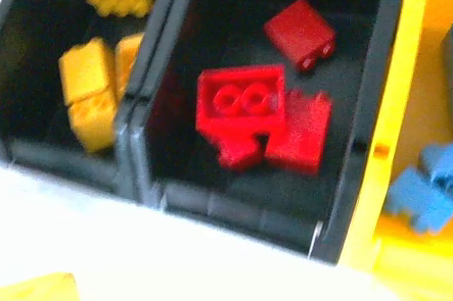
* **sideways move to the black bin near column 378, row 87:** Right 7.2 cm
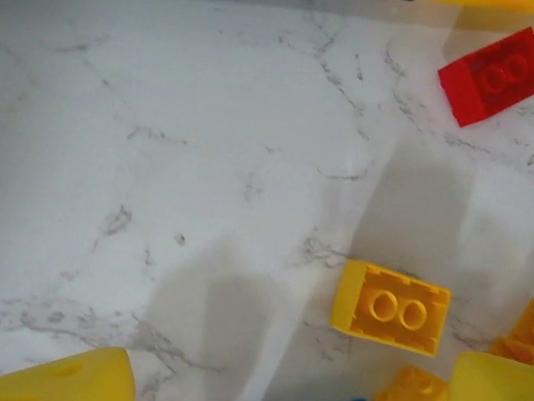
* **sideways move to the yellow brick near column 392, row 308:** Right 4.4 cm
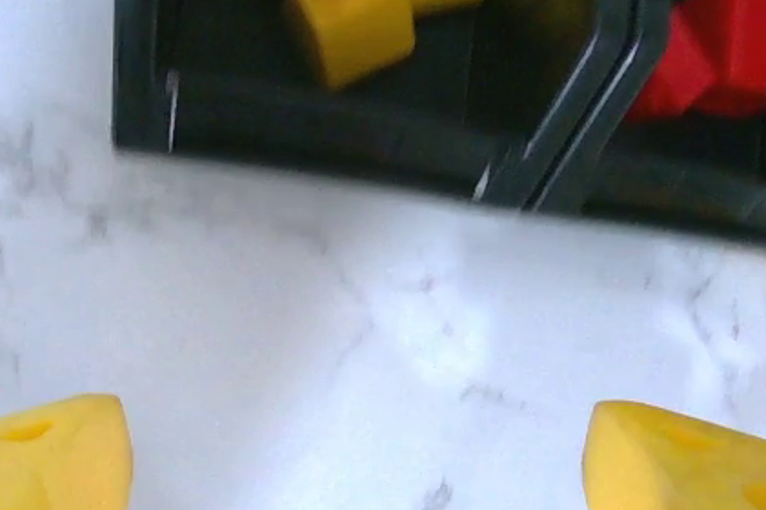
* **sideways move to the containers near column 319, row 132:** Left 1.2 cm
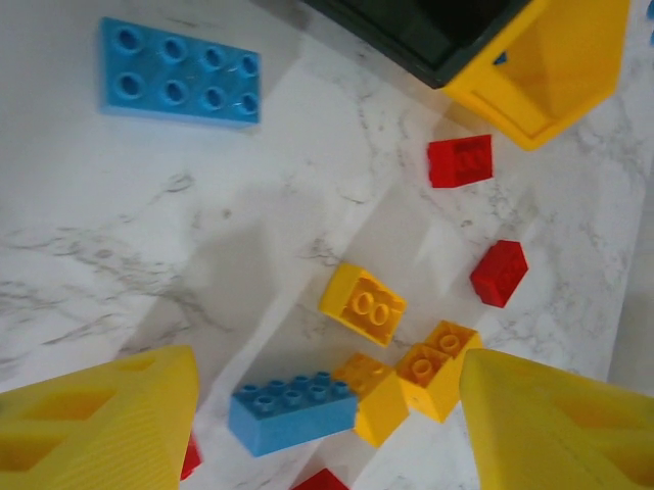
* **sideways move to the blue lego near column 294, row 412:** Left 1.7 cm
